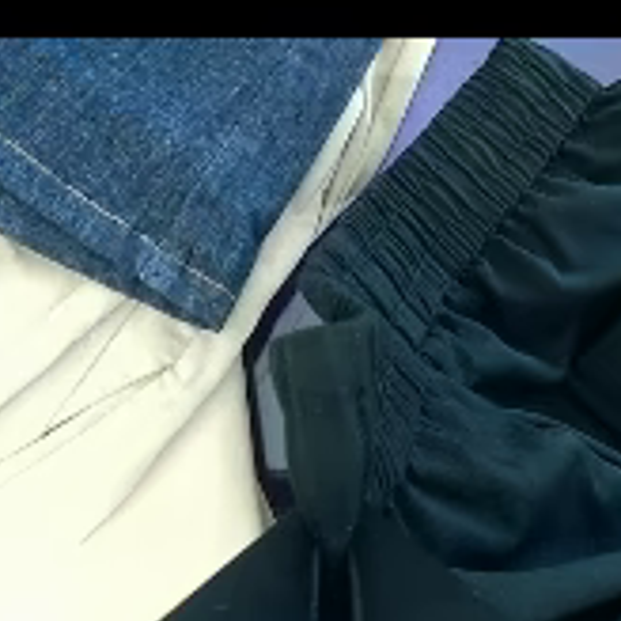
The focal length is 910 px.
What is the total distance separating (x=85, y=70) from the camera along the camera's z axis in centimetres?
33.2

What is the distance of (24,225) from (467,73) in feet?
0.641

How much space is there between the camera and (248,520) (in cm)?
34.2

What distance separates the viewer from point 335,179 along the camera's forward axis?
14.62 inches

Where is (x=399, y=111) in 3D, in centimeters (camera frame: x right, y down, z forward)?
(3.7, -8.4, 38.9)

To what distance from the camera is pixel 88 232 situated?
318 mm

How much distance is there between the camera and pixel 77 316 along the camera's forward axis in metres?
0.321

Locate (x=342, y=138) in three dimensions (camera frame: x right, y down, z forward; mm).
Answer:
(13, -69, 371)

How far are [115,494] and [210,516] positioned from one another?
3.6 cm

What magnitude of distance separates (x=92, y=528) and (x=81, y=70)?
6.57 inches

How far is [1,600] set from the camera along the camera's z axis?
0.348 meters

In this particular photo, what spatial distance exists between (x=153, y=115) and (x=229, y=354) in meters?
0.091

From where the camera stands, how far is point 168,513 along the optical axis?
0.339 m

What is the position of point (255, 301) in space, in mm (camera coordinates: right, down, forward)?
(-21, -4, 347)

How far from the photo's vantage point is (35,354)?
318 mm

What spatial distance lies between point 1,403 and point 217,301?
3.30 inches

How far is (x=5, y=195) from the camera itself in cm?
31.1

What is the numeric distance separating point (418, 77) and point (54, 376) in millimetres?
195
